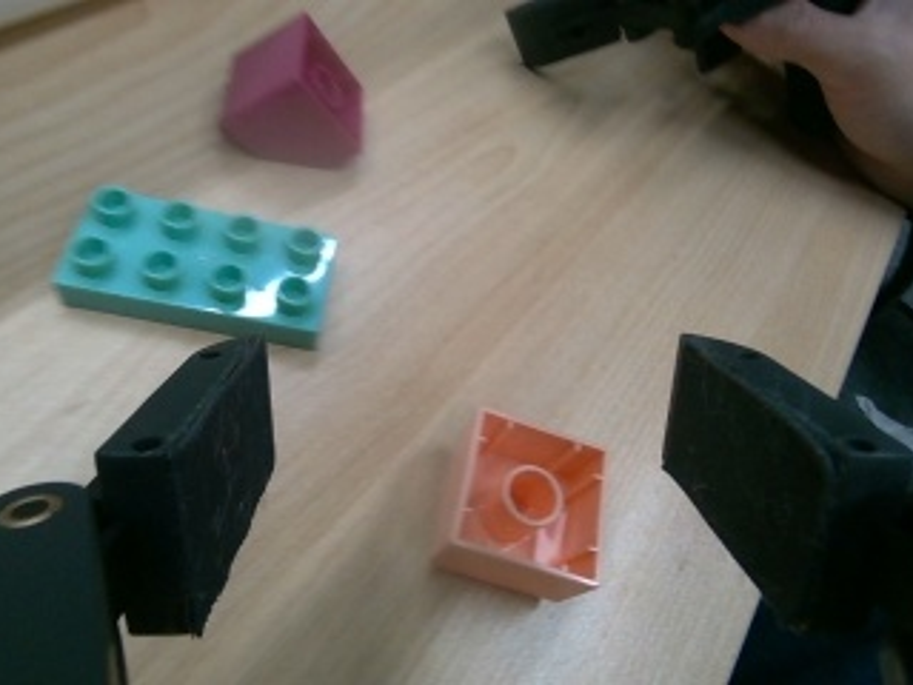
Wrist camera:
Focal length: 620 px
Viewing this photo on a small screen that starts at the top and scrolls down, which of the teal flat brick at (x=195, y=266) or the orange brick at (x=526, y=503) comes into view last?
Options: the teal flat brick | the orange brick
the orange brick
If the photo were rotated 180 degrees, would the orange brick at (x=526, y=503) be to the right or left of the magenta sloped brick at (x=295, y=95)?
Options: left | right
left
Of the orange brick at (x=526, y=503) and the teal flat brick at (x=195, y=266), how many sit further right in the photo than the teal flat brick at (x=195, y=266): none or one?
Options: none | one
one
Which way should the teal flat brick at (x=195, y=266) slide to reach the nearer side edge of the photo, right or left?
Options: left | right
left
